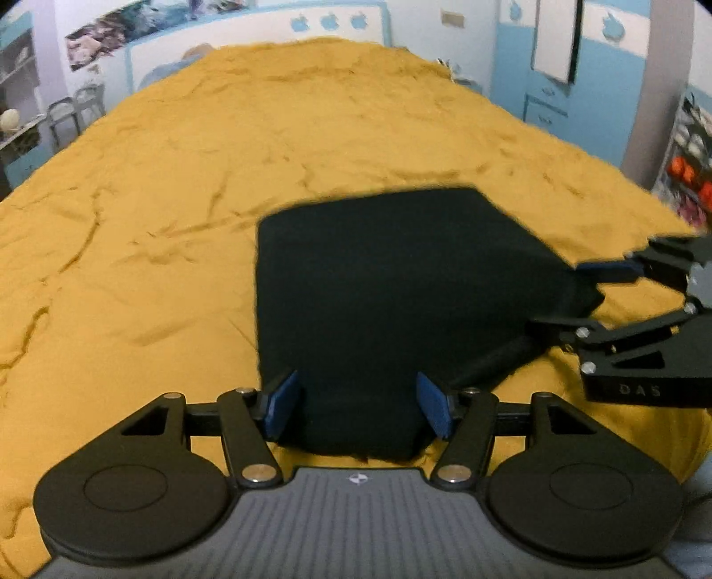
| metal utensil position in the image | No metal utensil visible |
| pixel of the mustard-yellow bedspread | (177, 187) |
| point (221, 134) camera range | 630 mm |
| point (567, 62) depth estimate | 1101 mm |
